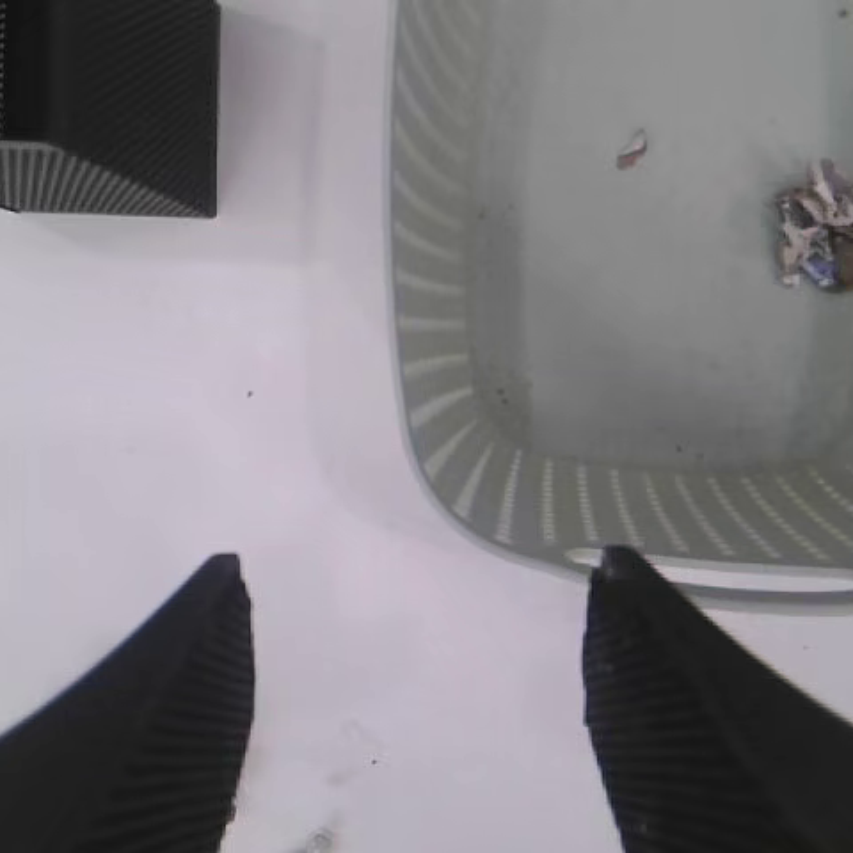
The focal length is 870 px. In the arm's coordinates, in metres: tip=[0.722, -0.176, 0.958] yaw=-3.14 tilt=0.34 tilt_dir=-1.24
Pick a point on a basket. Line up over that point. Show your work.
Basket: pixel (438, 445)
Going straight down, the gripper lands at: (448, 458)
Gap right in the picture ≈ -0.003 m
Gap up in the picture ≈ 0.002 m
Picture right, in the arm's axes = (cos(yaw), sin(yaw)) = (cos(-3.14), sin(-3.14)) = (-1.000, -0.002)
Picture up, in the arm's axes = (-sin(yaw), cos(yaw)) = (0.002, -1.000)
Move = gap right × picture right + gap up × picture up = -0.003 × (-1.000, -0.002) + 0.002 × (0.002, -1.000) = (0.003, -0.002) m
Goal = tip + move = (0.722, -0.176) + (0.003, -0.002) = (0.725, -0.178) m
Distance to move = √(0.003² + (-0.002)²) = 0.004 m
Lined up before moving (within 0.02 m)? 0.004 < 0.02, so yes
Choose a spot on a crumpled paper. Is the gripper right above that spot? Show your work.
Crumpled paper: pixel (825, 230)
Going straight down, the gripper lands at: (448, 458)
Gap right in the picture ≈ 0.105 m
Gap up in the picture ≈ 0.057 m
Picture right, in the arm's axes = (cos(yaw), sin(yaw)) = (cos(-3.14), sin(-3.14)) = (-1.000, -0.002)
Picture up, in the arm's axes = (-sin(yaw), cos(yaw)) = (0.002, -1.000)
Move = gap right × picture right + gap up × picture up = 0.105 × (-1.000, -0.002) + 0.057 × (0.002, -1.000) = (-0.105, -0.057) m
Goal = tip + move = (0.722, -0.176) + (-0.105, -0.057) = (0.617, -0.233) m
Distance to move = √((-0.105)² + (-0.057)²) = 0.119 m
Lined up (within 0.02 m)? 0.119 ≥ 0.02, so no
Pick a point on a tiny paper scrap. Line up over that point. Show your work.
Tiny paper scrap: pixel (633, 150)
Going straight down, the gripper lands at: (448, 458)
Gap right in the picture ≈ 0.053 m
Gap up in the picture ≈ 0.085 m
Picture right, in the arm's axes = (cos(yaw), sin(yaw)) = (cos(-3.14), sin(-3.14)) = (-1.000, -0.002)
Picture up, in the arm's axes = (-sin(yaw), cos(yaw)) = (0.002, -1.000)
Move = gap right × picture right + gap up × picture up = 0.053 × (-1.000, -0.002) + 0.085 × (0.002, -1.000) = (-0.053, -0.085) m
Goal = tip + move = (0.722, -0.176) + (-0.053, -0.085) = (0.669, -0.261) m
Distance to move = √((-0.053)² + (-0.085)²) = 0.100 m
Lined up before moving (within 0.02 m)? 0.100 ≥ 0.02, so no
